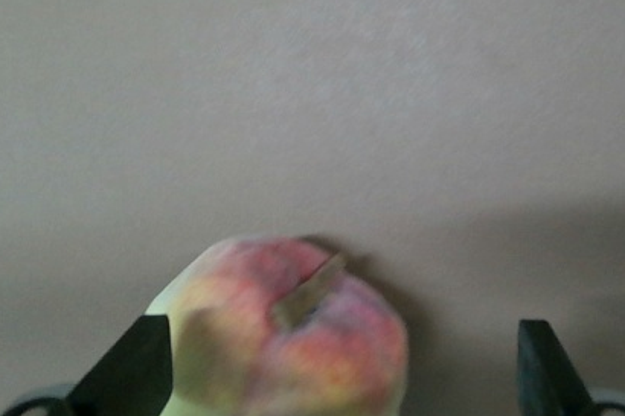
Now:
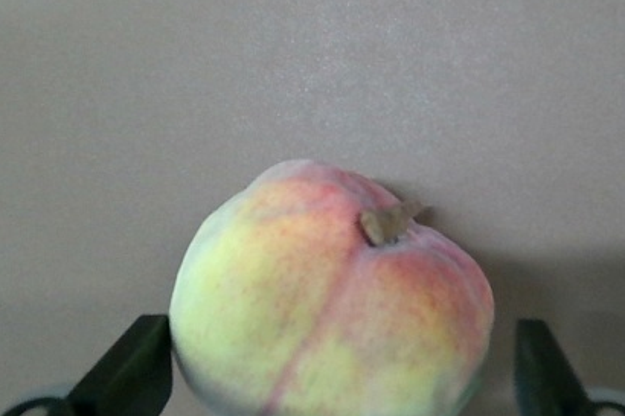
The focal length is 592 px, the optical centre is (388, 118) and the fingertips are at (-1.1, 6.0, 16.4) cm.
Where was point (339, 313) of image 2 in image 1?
[256, 397]
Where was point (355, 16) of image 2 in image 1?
[291, 79]
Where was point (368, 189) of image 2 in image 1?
[291, 261]
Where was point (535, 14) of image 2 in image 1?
[448, 72]
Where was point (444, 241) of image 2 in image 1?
[363, 297]
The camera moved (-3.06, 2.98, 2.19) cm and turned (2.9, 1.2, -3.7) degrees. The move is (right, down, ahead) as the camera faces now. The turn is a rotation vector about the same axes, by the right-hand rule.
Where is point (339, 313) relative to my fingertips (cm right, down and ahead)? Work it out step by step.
Match in image 1: (256, 397)
Lens distortion: small
Corrected for the turn = (256, 397) rotated by (-2.9, -1.2, 3.7) degrees = (220, 426)
Parallax in x = 220 − 339 = -119 px
Pixels from centre = 220 − 388 = -168 px
Depth = (focal length × move right − pixels from centre × move ahead) / parallax = (592 × (-3.06) − (-168) × 2.19) / (-119) = (-1811.52 − (-367.92)) / (-119) = -1443.6 / (-119) = 12.1 cm
Right of the camera = (x − centre x) × depth / focal length = (339 − 388) × 12.1 / 592 = -1.0 cm
Down from the camera = (y − centre y) × depth / focal length = (313 − 118) × 12.1 / 592 = 4.0 cm
From the fingertips = (right, down, depth) − fingertips = (-1.0, 4.0, 12.1) − (-1.1, 6.0, 16.4) = (0.1, -2.0, -4.3) cm
Between the fingers? no
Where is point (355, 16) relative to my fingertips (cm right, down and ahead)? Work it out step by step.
Match in image 1: (291, 79)
Lens distortion: small
Corrected for the turn = (291, 79) rotated by (-2.9, -1.2, 3.7) degrees = (280, 102)
Parallax in y = 102 − 16 = 86 px
Pixels from centre = 102 − 118 = -16 px
Depth = (focal length × move down − pixels from centre × move ahead) / parallax = (592 × 2.98 − (-16) × 2.19) / 86 = (1764.16 − (-35.04)) / 86 = 1799.2 / 86 = 20.9 cm
Right of the camera = (x − centre x) × depth / focal length = (355 − 388) × 20.9 / 592 = -1.2 cm
Down from the camera = (y − centre y) × depth / focal length = (16 − 118) × 20.9 / 592 = -3.6 cm
From the fingertips = (right, down, depth) − fingertips = (-1.2, -3.6, 20.9) − (-1.1, 6.0, 16.4) = (-0.1, -9.6, 4.5) cm
Between the fingers? no
